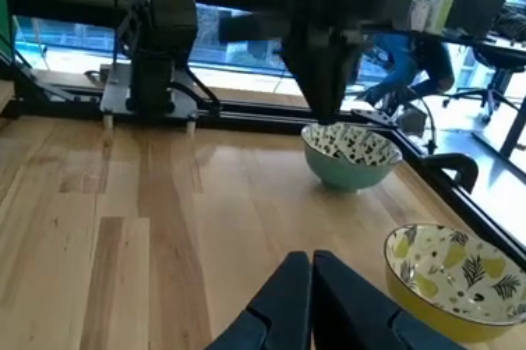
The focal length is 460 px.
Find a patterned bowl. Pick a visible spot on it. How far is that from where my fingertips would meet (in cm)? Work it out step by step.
Where the fingertips would meet: at (314, 272), depth ≈ 10.9 cm
Patterned bowl: at (356, 147), depth ≈ 58.6 cm
Ahead = object depth - fingertip depth = 58.6 - 10.9 = 47.7 cm
Right of the fingertips ≈ 10.0 cm
Down from the fingertips ≈ -8.0 cm
Total distance = sqrt(ahead^2 + right^2 + down^2) = sqrt(47.7^2 + 10.0^2 + (-8.0)^2) = 49.4 cm
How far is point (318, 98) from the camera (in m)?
0.398
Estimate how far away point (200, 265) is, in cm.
38.9
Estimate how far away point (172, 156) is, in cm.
54.6
